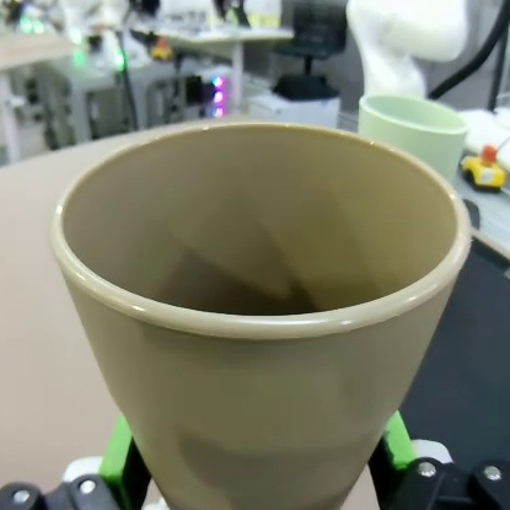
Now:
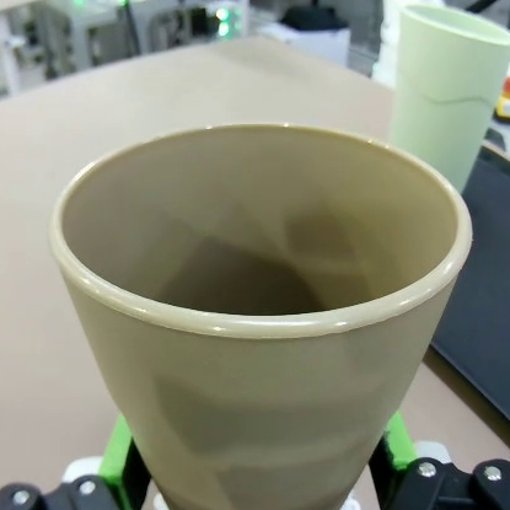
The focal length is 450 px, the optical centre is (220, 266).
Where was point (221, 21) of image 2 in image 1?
[216, 88]
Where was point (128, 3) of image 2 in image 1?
[126, 68]
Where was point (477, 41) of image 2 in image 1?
[427, 132]
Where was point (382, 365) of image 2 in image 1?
on the gripper
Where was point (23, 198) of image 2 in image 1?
[20, 266]
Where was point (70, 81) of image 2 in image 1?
[67, 153]
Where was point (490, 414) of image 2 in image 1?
hidden
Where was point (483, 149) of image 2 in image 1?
hidden
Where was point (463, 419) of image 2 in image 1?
hidden
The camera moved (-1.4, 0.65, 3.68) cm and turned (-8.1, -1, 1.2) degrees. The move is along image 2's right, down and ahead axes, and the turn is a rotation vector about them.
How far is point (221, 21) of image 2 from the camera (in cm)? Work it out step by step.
In image 1: (216, 88)
Lens distortion: too large to triangulate
Estimated depth ≈ 255.0 cm
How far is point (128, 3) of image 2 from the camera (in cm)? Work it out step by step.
In image 1: (126, 68)
Lens distortion: too large to triangulate
Estimated depth ≈ 155.0 cm
